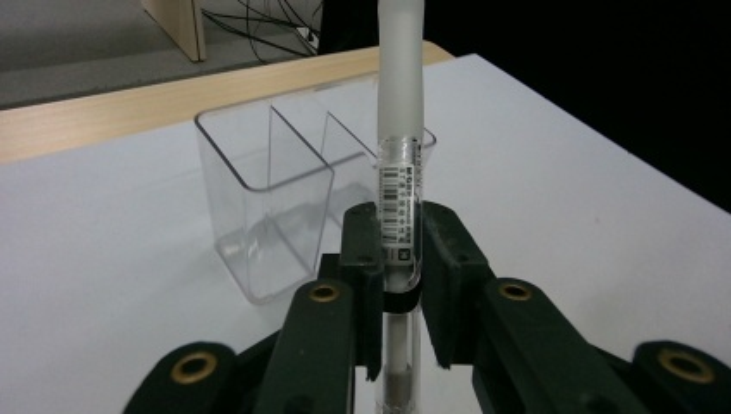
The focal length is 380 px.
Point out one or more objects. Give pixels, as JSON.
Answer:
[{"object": "clear barcoded barrel", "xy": [400, 173]}]

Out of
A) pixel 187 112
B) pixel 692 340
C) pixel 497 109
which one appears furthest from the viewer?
pixel 497 109

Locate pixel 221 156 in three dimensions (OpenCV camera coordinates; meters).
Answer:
(-0.064, -0.023, 0.166)

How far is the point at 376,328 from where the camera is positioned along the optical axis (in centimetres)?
7.3

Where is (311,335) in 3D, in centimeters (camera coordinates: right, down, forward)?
(-0.8, 2.0, 5.7)

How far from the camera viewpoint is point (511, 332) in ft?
0.191

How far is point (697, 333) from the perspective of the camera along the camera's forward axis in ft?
0.928

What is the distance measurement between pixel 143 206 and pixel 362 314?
246 mm

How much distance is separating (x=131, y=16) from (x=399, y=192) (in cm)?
218.7

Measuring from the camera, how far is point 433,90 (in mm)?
458

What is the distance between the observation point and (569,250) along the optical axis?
1.037 feet

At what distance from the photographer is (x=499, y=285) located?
2.71 inches

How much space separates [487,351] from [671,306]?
12.75 inches

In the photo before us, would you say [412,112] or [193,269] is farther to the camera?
[193,269]

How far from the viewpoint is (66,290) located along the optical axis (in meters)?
0.211

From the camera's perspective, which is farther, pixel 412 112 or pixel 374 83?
pixel 374 83

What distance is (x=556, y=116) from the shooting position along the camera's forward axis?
474 mm

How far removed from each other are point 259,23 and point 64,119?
1.820 m
